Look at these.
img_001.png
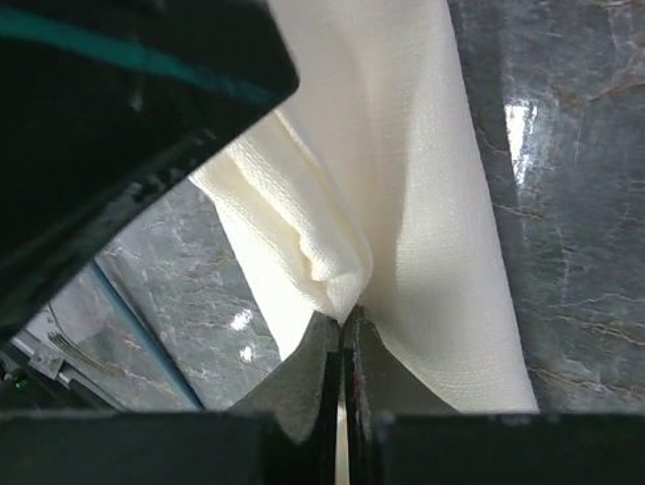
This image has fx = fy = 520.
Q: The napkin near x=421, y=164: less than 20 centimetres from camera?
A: yes
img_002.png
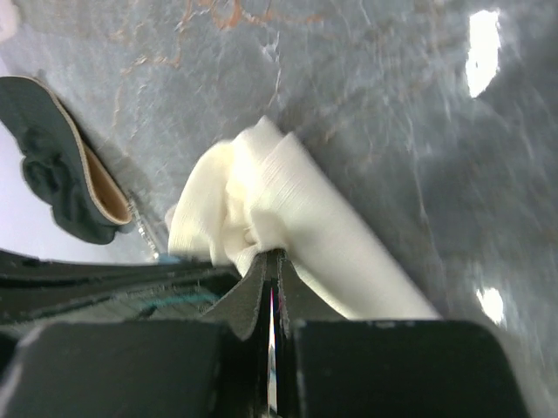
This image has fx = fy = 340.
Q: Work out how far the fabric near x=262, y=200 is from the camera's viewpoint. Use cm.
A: I'd estimate 13 centimetres.
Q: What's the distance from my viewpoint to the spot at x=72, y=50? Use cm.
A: Approximately 25 centimetres.
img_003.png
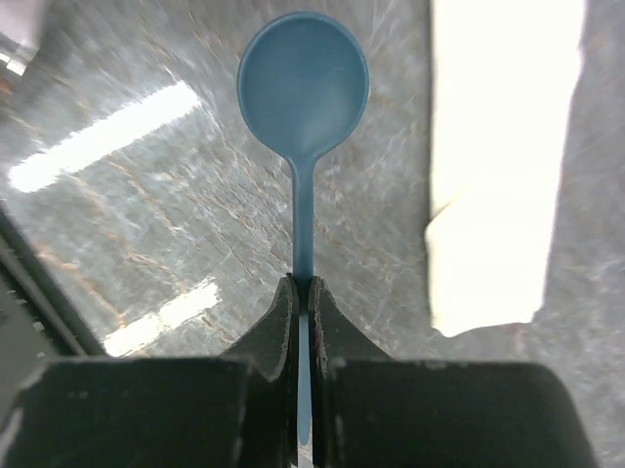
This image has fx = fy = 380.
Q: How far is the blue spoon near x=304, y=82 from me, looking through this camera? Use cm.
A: 12 centimetres or so.
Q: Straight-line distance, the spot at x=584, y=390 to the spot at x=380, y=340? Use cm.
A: It's about 19 centimetres.
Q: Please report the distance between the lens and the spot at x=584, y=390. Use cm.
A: The depth is 31 centimetres.
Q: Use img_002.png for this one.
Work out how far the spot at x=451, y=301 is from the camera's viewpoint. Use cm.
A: Roughly 11 centimetres.
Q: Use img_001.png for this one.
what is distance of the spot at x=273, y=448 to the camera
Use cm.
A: Somewhere near 4 centimetres.
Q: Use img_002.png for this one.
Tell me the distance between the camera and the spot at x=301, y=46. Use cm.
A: Somewhere near 11 centimetres.
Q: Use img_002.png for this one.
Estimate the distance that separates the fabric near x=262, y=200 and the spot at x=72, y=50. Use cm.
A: About 22 centimetres.
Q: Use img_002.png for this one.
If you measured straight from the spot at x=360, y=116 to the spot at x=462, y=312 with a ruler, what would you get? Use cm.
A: Straight line: 7 centimetres.
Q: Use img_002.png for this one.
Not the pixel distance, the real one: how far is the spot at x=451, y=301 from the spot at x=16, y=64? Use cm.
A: I get 50 centimetres.
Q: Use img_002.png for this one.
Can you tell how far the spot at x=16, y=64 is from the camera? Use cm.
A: 39 centimetres, roughly.
